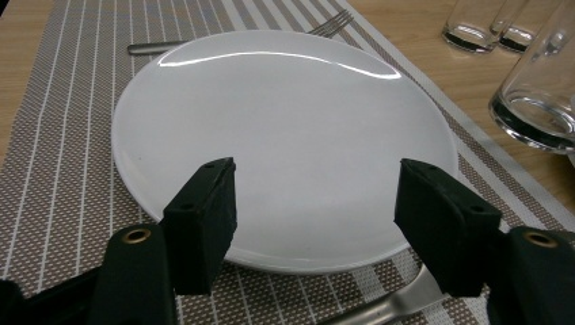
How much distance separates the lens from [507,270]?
0.188ft

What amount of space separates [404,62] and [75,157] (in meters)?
0.27

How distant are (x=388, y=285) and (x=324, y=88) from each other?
5.63 inches

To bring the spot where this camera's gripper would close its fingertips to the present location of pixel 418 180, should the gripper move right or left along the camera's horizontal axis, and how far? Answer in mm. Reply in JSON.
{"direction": "right", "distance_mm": 27}

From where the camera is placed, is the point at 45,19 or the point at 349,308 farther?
the point at 45,19

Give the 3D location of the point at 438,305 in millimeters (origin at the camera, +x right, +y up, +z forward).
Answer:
(69, -65, 133)

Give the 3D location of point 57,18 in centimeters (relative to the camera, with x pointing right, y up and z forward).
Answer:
(-19.7, 12.5, 25.0)

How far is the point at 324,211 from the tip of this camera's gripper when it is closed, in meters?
0.04

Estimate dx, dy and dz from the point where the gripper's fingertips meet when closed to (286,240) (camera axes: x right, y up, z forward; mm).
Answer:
(-11, -29, 25)

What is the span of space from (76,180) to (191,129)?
65 mm

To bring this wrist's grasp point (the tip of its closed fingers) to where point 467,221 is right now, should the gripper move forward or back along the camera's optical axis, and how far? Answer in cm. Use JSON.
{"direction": "back", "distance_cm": 4.7}

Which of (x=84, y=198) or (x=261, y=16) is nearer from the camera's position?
(x=84, y=198)

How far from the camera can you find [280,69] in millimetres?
228

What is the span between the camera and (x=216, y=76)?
8.32 inches

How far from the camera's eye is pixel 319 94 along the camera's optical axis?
217mm

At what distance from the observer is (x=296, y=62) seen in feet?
0.77

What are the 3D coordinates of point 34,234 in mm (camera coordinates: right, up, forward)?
(-114, -32, 131)

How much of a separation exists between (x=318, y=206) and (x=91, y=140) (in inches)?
5.34

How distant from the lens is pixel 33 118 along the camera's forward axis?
17.4cm

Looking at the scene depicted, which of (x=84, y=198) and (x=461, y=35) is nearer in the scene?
(x=84, y=198)

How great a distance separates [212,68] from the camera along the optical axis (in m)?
0.21

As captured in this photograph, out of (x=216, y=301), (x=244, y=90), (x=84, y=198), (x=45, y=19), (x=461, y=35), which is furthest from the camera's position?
(x=461, y=35)

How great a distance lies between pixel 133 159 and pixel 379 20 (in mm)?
306

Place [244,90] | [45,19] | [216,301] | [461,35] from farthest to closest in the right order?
[461,35]
[45,19]
[244,90]
[216,301]

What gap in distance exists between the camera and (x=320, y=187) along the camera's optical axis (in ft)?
0.53

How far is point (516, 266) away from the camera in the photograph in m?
0.06

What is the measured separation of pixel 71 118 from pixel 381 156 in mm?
192
